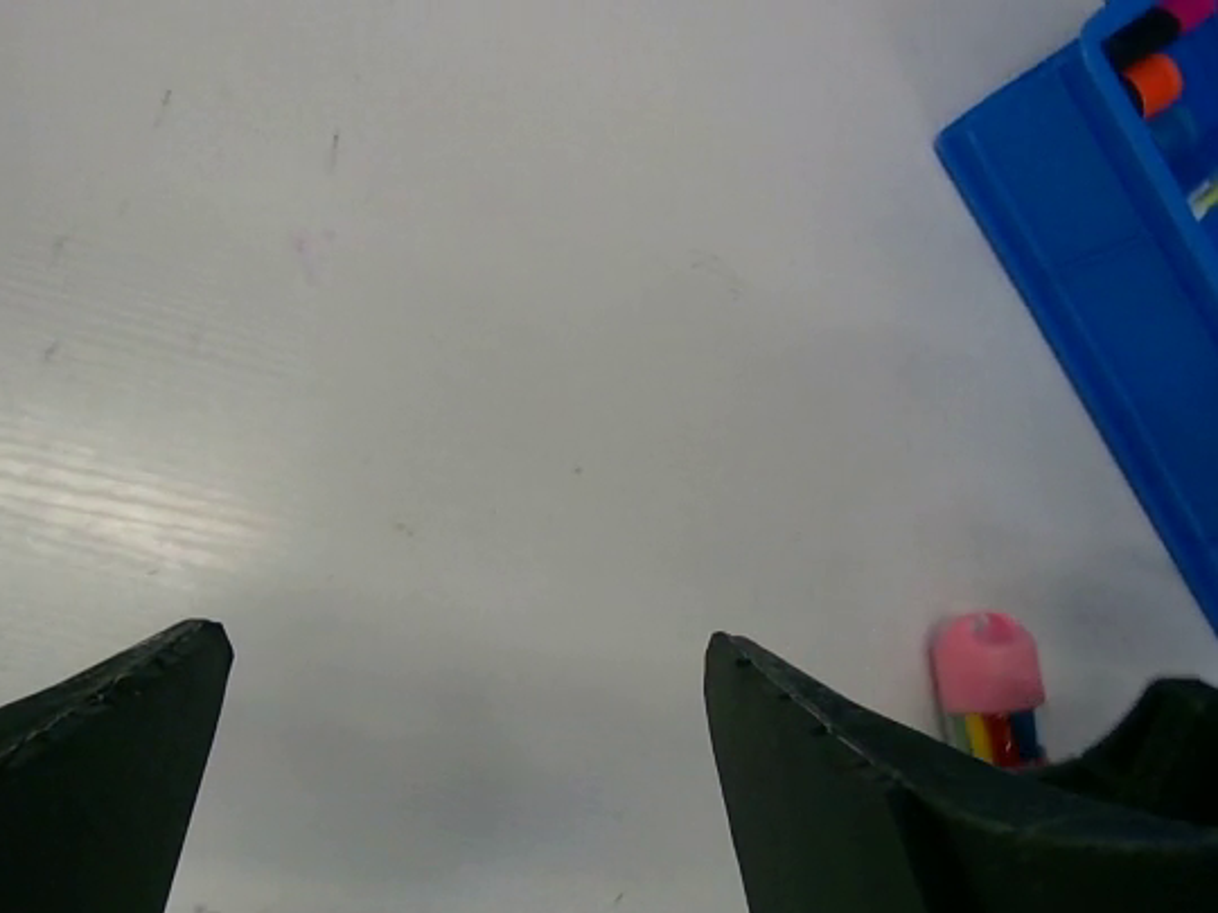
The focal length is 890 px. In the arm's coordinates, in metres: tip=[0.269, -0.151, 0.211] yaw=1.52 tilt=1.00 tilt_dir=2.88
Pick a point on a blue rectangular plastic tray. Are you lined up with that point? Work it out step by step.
Blue rectangular plastic tray: at (1065, 179)
Going straight down, the gripper lands at: (318, 631)
Gap right in the picture ≈ 0.315 m
Gap up in the picture ≈ 0.202 m
Picture right, in the arm's axes = (cos(yaw), sin(yaw)) = (cos(1.52), sin(1.52)) = (0.051, 0.999)
Picture up, in the arm's axes = (-sin(yaw), cos(yaw)) = (-0.999, 0.051)
Move = gap right × picture right + gap up × picture up = 0.315 × (0.051, 0.999) + 0.202 × (-0.999, 0.051) = (-0.186, 0.325) m
Target = tip + move = (0.269, -0.151) + (-0.186, 0.325) = (0.083, 0.174) m
Length of the move = √((-0.186)² + 0.325²) = 0.374 m
Lined up (within 0.02 m)? 0.374 ≥ 0.02, so no
